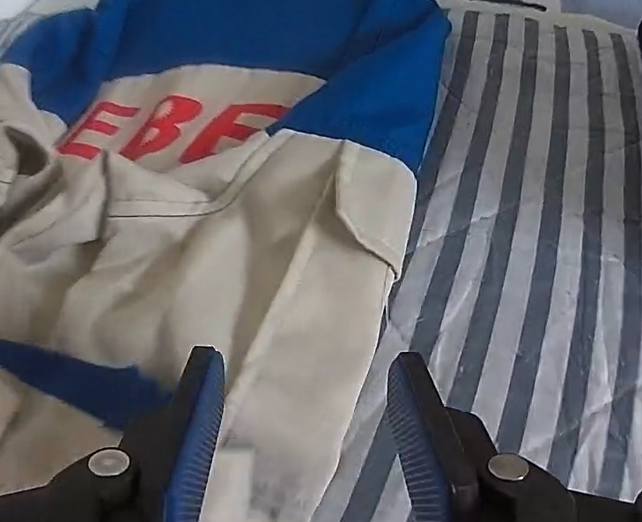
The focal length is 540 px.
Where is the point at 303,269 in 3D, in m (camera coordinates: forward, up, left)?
(0.226, -0.004, 0.007)

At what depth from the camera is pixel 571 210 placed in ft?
0.796

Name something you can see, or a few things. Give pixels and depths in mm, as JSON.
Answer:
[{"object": "striped bed", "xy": [584, 314], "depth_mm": 207}, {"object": "beige-and-blue work jacket", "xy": [152, 279], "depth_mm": 229}]

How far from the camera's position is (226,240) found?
0.237 meters

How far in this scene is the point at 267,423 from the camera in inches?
7.34

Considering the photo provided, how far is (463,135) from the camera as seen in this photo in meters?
0.287

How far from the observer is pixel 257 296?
0.720 feet

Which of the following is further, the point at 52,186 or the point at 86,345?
the point at 52,186

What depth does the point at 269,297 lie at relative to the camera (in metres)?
0.219

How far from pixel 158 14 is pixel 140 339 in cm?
28.9

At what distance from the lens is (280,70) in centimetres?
32.6

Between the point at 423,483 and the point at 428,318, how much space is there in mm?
138

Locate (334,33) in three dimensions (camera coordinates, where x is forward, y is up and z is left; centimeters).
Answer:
(33.4, 14.7, -1.0)

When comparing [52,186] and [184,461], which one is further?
[52,186]

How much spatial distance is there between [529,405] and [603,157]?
0.150 meters

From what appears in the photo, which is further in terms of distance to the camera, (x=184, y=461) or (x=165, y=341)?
(x=165, y=341)

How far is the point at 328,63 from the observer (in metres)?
0.322

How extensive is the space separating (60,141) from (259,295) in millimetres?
188
